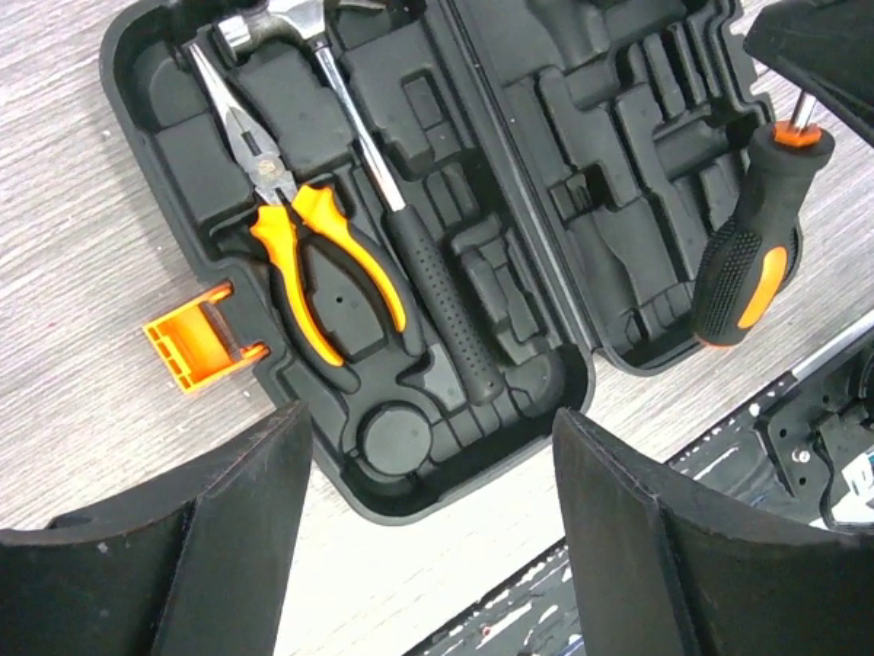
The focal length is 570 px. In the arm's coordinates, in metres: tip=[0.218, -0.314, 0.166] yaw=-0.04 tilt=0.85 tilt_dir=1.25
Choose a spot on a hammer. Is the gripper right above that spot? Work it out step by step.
Hammer: pixel (239, 35)
Going straight down, the gripper lands at: (352, 368)
Gap right in the image ≈ -0.049 m
Gap up in the image ≈ 0.141 m
Image right, in the arm's axes = (cos(yaw), sin(yaw)) = (cos(-0.04), sin(-0.04)) = (0.999, -0.040)
Image up, in the arm's axes = (-sin(yaw), cos(yaw)) = (0.040, 0.999)
Move = gap right · image right + gap up · image up = -0.049 · (0.999, -0.040) + 0.141 · (0.040, 0.999) = (-0.043, 0.143) m
Goal = tip + move = (0.218, -0.314) + (-0.043, 0.143) = (0.175, -0.171) m
Length of the move = √((-0.043)² + 0.143²) = 0.149 m
Lined up (within 0.02 m)? 0.149 ≥ 0.02, so no
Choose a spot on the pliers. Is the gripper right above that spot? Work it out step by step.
Pliers: pixel (294, 210)
Going straight down, the gripper lands at: (352, 368)
Gap right in the image ≈ -0.026 m
Gap up in the image ≈ 0.071 m
Image right, in the arm's axes = (cos(yaw), sin(yaw)) = (cos(-0.04), sin(-0.04)) = (0.999, -0.040)
Image up, in the arm's axes = (-sin(yaw), cos(yaw)) = (0.040, 0.999)
Move = gap right · image right + gap up · image up = -0.026 · (0.999, -0.040) + 0.071 · (0.040, 0.999) = (-0.023, 0.072) m
Goal = tip + move = (0.218, -0.314) + (-0.023, 0.072) = (0.195, -0.242) m
Length of the move = √((-0.023)² + 0.072²) = 0.076 m
Lined up (within 0.02 m)? 0.076 ≥ 0.02, so no
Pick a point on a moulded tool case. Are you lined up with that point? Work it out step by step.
Moulded tool case: pixel (563, 137)
Going straight down, the gripper lands at: (352, 368)
Gap right in the image ≈ 0.104 m
Gap up in the image ≈ 0.113 m
Image right, in the arm's axes = (cos(yaw), sin(yaw)) = (cos(-0.04), sin(-0.04)) = (0.999, -0.040)
Image up, in the arm's axes = (-sin(yaw), cos(yaw)) = (0.040, 0.999)
Move = gap right · image right + gap up · image up = 0.104 · (0.999, -0.040) + 0.113 · (0.040, 0.999) = (0.108, 0.109) m
Goal = tip + move = (0.218, -0.314) + (0.108, 0.109) = (0.326, -0.205) m
Length of the move = √(0.108² + 0.109²) = 0.153 m
Lined up (within 0.02 m)? 0.153 ≥ 0.02, so no
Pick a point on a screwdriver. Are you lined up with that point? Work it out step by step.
Screwdriver: pixel (750, 255)
Going straight down, the gripper lands at: (352, 368)
Gap right in the image ≈ 0.130 m
Gap up in the image ≈ 0.049 m
Image right, in the arm's axes = (cos(yaw), sin(yaw)) = (cos(-0.04), sin(-0.04)) = (0.999, -0.040)
Image up, in the arm's axes = (-sin(yaw), cos(yaw)) = (0.040, 0.999)
Move = gap right · image right + gap up · image up = 0.130 · (0.999, -0.040) + 0.049 · (0.040, 0.999) = (0.132, 0.044) m
Goal = tip + move = (0.218, -0.314) + (0.132, 0.044) = (0.350, -0.270) m
Length of the move = √(0.132² + 0.044²) = 0.139 m
Lined up (within 0.02 m)? 0.139 ≥ 0.02, so no
